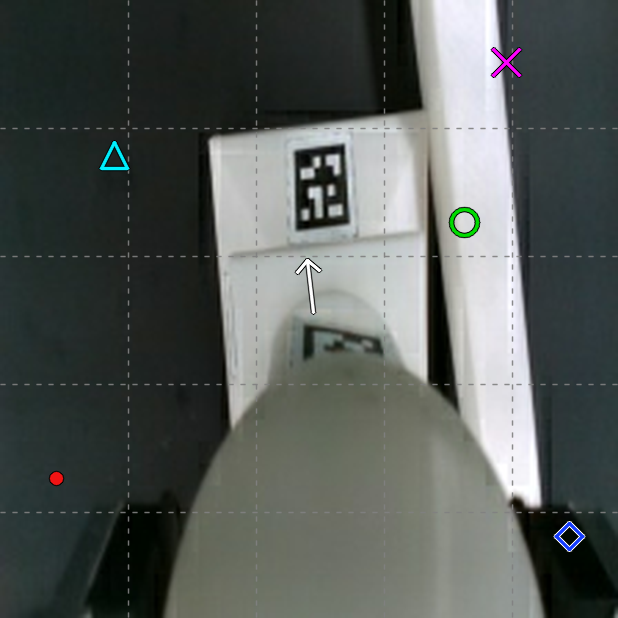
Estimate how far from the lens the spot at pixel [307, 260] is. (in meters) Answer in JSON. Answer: {"value_m": 0.120}
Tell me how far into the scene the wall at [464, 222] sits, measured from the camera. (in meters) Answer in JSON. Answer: {"value_m": 0.152}
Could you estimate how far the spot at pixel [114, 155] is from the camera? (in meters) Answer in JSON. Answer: {"value_m": 0.179}
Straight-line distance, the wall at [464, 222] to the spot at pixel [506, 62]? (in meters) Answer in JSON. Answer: {"value_m": 0.050}
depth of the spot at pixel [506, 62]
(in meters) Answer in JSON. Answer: {"value_m": 0.175}
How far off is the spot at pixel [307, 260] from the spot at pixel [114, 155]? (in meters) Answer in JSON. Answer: {"value_m": 0.103}
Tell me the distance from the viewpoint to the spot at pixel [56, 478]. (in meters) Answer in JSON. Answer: {"value_m": 0.202}
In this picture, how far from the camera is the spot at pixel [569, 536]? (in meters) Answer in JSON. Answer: {"value_m": 0.082}
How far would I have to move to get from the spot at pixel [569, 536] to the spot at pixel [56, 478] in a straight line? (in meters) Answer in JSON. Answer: {"value_m": 0.206}
